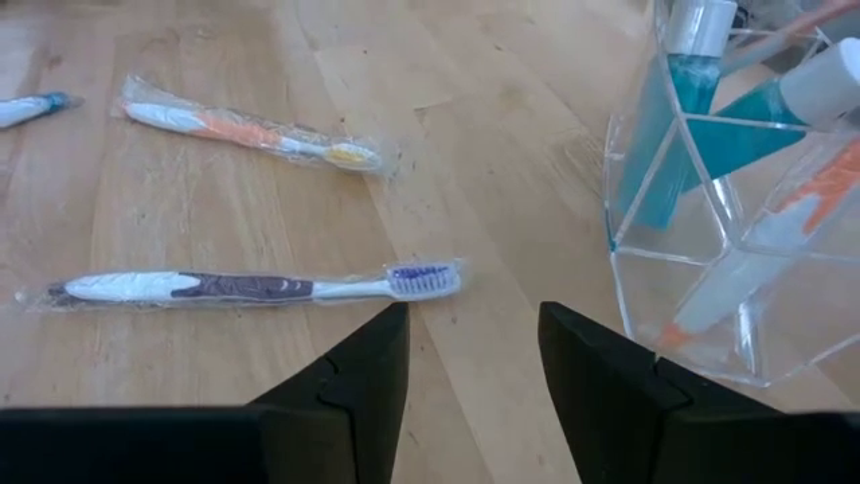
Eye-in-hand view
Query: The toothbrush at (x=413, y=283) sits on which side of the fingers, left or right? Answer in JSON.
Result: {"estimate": "left"}
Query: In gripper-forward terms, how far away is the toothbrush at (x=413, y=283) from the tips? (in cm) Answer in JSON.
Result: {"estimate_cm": 6.9}
